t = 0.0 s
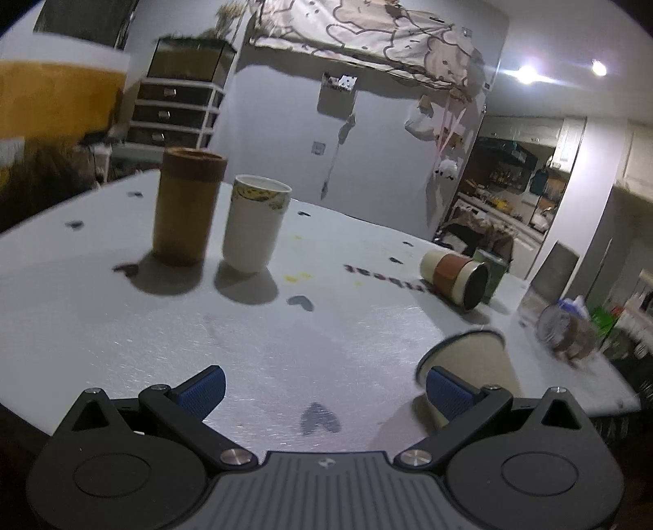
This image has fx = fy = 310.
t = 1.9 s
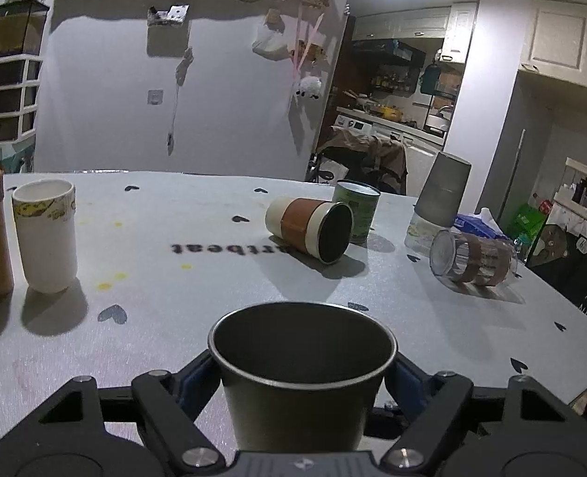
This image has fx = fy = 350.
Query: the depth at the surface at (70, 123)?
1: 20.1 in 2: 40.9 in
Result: 2
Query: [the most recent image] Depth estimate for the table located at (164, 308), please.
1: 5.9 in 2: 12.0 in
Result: 2
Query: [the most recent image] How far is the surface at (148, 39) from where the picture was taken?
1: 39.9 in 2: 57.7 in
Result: 1
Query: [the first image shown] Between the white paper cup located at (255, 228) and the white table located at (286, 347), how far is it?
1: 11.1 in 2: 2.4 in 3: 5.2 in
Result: 3
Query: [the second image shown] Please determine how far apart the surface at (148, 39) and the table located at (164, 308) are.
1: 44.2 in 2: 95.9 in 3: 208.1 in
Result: 1
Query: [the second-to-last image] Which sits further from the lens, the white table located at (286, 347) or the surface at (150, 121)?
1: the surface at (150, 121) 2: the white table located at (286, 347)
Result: 1
